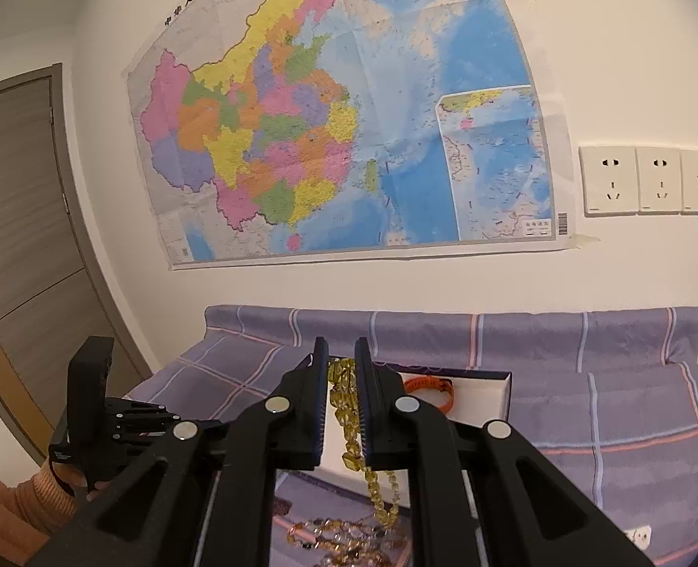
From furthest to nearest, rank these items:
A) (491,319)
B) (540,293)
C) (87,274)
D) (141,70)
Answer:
(87,274) → (141,70) → (491,319) → (540,293)

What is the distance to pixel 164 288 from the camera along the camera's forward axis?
2.913ft

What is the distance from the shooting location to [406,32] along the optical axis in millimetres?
279

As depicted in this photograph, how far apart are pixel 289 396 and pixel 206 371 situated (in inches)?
20.27

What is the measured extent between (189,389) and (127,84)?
874 millimetres

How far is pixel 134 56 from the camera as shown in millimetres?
496

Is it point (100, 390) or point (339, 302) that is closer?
point (100, 390)

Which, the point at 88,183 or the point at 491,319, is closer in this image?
the point at 491,319

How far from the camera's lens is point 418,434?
0.066 meters

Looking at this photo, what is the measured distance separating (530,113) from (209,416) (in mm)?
615

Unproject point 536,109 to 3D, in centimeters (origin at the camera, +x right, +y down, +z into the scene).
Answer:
(22.6, -20.3, 26.0)

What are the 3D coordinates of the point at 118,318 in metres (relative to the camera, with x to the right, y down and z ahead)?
(-1.194, 0.197, 1.212)

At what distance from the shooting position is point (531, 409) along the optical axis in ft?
0.914

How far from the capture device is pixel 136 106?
57.4 centimetres

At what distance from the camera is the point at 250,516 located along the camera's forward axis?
4.2cm

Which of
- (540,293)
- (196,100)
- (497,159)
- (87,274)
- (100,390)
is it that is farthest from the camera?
(87,274)

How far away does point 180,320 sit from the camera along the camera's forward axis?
0.927 metres

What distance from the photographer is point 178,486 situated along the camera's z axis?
46 millimetres

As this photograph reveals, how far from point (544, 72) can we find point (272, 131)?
0.411 m

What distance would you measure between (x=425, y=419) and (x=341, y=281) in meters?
0.441

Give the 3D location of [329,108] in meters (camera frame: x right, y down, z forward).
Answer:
(-0.026, -0.248, 0.374)

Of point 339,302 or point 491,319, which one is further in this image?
point 339,302

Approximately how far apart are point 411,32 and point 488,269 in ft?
1.106
